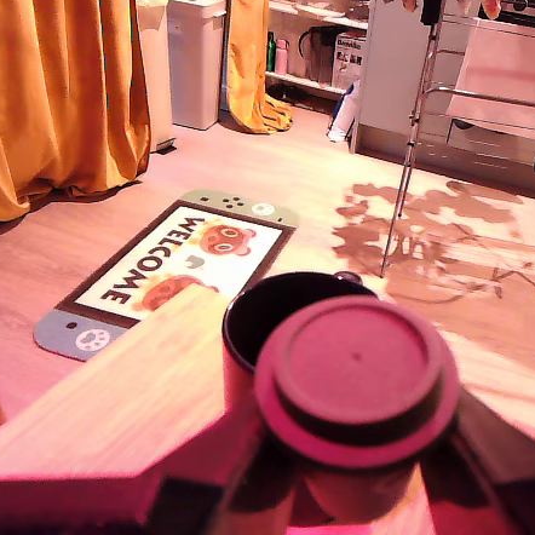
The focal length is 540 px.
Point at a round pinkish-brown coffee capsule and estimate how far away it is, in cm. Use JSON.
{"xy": [355, 378], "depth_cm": 8.7}
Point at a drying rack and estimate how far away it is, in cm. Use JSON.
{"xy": [523, 102], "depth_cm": 155.9}
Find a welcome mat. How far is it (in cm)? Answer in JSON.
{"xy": [166, 271], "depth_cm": 163.4}
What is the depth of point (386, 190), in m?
2.256
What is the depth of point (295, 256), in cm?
178.1
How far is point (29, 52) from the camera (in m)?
1.555
